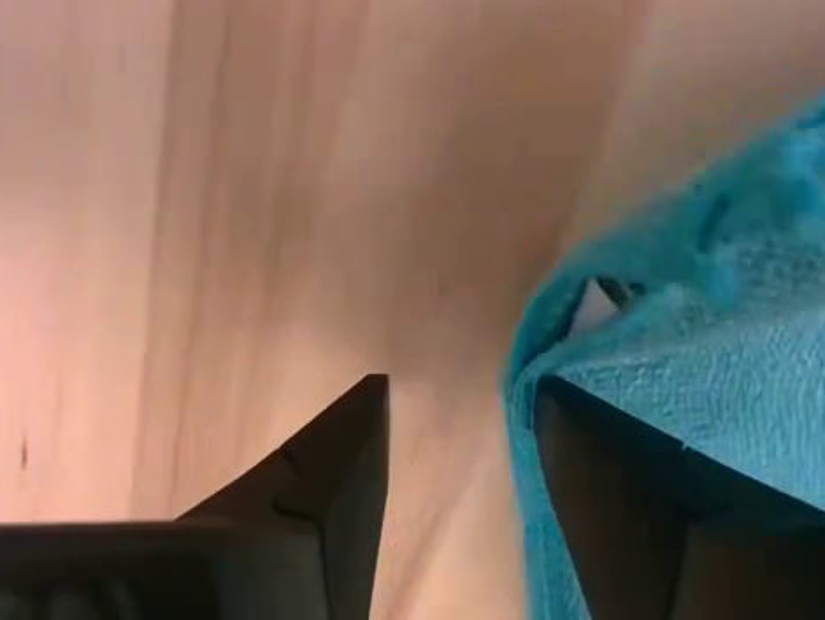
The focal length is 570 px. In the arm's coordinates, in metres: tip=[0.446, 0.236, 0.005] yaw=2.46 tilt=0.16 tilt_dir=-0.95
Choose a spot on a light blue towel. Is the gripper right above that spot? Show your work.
Light blue towel: pixel (794, 353)
Going straight down, the gripper lands at: (480, 394)
Error right in the image ~ 0.056 m
Error up in the image ~ 0.012 m
Image right, in the arm's axes = (cos(yaw), sin(yaw)) = (cos(2.46), sin(2.46)) = (-0.777, 0.630)
Image up, in the arm's axes = (-sin(yaw), cos(yaw)) = (-0.630, -0.777)
Move = error right * image right + error up * image up = 0.056 * (-0.777, 0.630) + 0.012 * (-0.630, -0.777) = (-0.051, 0.026) m
New position = tip + move = (0.446, 0.236) + (-0.051, 0.026) = (0.395, 0.262) m
Distance to move = sqrt((-0.051)**2 + 0.026**2) = 0.057 m
Lined up (within 0.02 m)? 0.057 >= 0.02, so no
